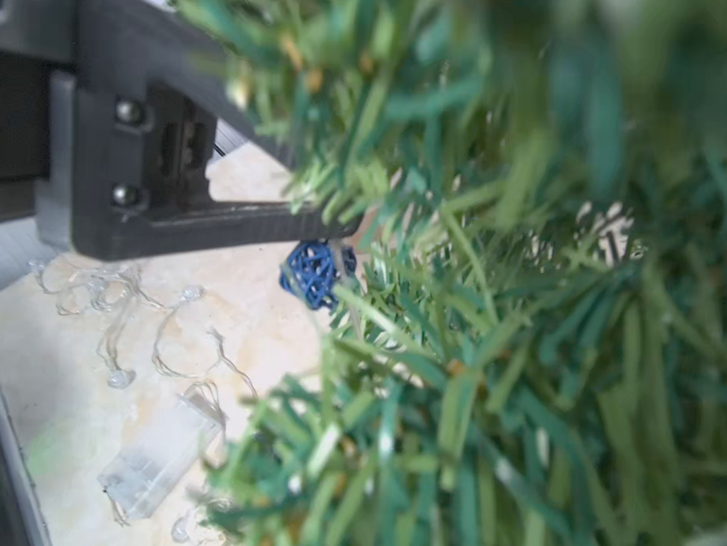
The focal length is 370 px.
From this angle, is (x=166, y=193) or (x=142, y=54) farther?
(x=166, y=193)

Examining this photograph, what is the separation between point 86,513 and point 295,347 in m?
0.191

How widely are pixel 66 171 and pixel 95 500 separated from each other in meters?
0.315

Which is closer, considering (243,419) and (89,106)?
(89,106)

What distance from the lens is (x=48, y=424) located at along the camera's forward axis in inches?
15.10

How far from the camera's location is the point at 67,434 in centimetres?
37.1

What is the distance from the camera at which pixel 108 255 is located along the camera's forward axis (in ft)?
0.395

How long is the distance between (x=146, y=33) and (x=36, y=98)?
0.031m

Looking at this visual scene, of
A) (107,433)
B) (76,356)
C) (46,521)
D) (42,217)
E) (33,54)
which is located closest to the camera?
(33,54)

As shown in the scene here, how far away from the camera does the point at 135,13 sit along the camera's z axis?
9.9cm

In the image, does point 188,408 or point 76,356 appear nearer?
point 188,408

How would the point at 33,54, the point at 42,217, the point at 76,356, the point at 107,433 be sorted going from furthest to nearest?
the point at 76,356, the point at 107,433, the point at 42,217, the point at 33,54

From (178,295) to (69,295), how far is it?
0.150 meters

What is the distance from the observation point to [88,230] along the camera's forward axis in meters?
0.118

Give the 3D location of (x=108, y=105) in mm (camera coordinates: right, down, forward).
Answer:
(-64, -40, 106)

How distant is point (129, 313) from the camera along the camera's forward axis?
0.455m

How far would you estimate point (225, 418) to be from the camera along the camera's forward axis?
0.337m

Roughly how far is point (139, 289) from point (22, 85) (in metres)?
0.419

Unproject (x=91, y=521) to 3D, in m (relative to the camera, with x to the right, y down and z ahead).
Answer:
(-0.207, 0.179, 0.313)

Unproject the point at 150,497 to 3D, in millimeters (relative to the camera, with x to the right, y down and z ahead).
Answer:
(-163, 164, 311)

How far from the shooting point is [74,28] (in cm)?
9.8

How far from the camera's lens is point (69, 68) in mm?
104

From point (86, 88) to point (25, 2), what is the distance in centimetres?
1.9
